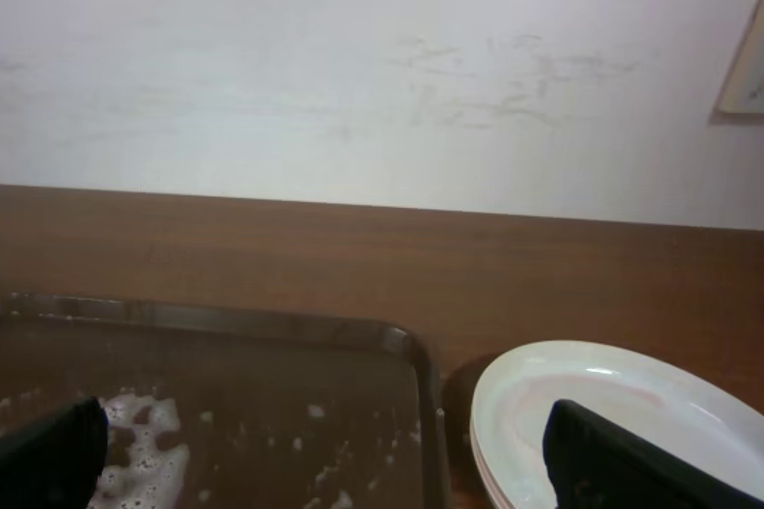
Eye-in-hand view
**Question:** In order to align with the plate at (635,389), should the arm translate left or right?
**Answer:** right

**Question:** Please estimate how far the plate at (635,389) lies ahead of the gripper tips along its pointing axis.
**Answer:** 7.1 inches

